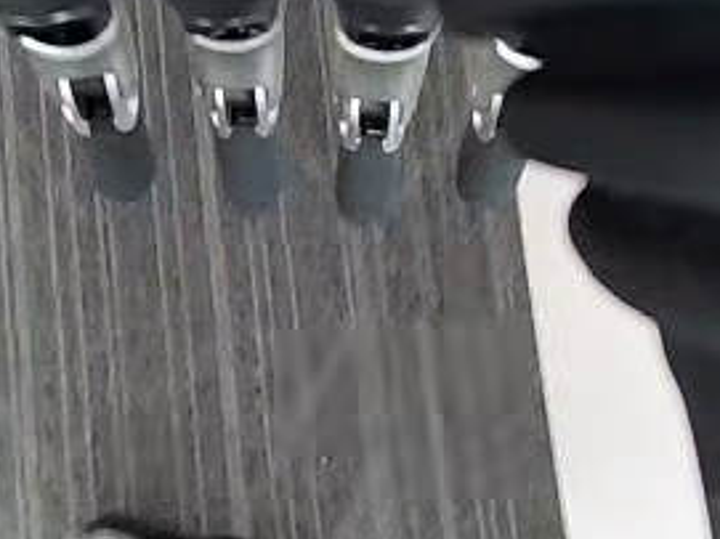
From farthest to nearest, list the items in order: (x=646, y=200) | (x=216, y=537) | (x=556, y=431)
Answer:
1. (x=556, y=431)
2. (x=216, y=537)
3. (x=646, y=200)

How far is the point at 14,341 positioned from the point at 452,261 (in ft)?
1.105

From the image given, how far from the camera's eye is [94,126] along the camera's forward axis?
17.0cm

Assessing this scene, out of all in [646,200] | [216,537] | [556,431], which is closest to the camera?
[646,200]

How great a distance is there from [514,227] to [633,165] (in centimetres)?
64.0

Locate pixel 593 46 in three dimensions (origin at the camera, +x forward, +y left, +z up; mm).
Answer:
(63, -17, 17)

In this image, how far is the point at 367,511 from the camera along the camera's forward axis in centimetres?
61.3

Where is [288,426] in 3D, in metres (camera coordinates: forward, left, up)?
(0.617, 0.054, -0.119)

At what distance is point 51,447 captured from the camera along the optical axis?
1.906 feet

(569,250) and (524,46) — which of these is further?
(569,250)

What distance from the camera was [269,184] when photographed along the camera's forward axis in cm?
22.2

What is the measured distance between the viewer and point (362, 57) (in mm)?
155

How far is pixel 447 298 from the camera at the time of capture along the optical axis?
66.7cm

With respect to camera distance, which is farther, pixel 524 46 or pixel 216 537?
pixel 216 537

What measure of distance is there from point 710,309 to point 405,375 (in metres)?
0.587

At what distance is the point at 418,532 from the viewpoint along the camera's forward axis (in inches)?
24.27

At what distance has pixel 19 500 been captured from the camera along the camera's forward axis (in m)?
0.568

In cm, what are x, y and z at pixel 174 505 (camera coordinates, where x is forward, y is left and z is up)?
(58.7, 13.3, -17.1)

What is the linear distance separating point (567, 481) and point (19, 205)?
46.4 cm

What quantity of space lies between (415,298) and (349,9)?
53.3cm

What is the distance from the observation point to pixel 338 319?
645 mm

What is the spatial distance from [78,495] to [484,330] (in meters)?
0.331

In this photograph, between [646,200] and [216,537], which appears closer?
[646,200]
